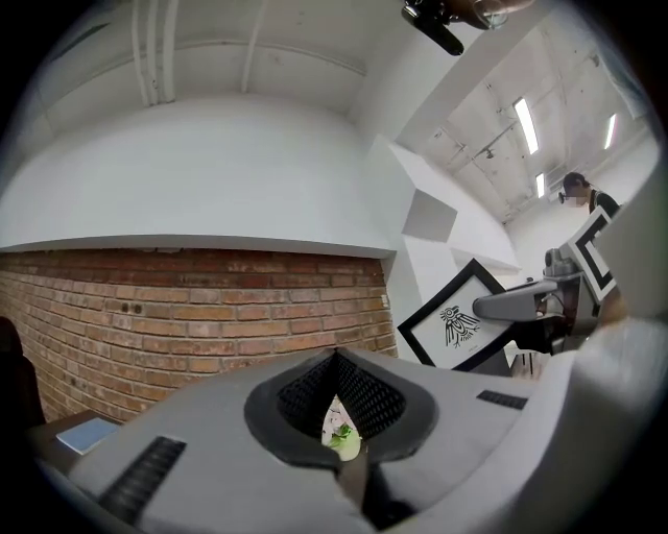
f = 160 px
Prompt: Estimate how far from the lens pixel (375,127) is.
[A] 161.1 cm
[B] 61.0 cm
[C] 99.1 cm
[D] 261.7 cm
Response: C

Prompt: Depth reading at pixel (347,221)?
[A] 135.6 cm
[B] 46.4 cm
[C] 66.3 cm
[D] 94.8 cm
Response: C

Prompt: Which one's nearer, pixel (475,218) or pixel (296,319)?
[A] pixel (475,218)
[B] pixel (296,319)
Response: B

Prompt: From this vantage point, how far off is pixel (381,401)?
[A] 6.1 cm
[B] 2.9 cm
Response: A

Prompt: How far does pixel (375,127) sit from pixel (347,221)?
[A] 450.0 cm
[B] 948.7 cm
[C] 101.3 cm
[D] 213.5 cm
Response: C

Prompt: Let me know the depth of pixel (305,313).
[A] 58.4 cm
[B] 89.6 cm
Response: A

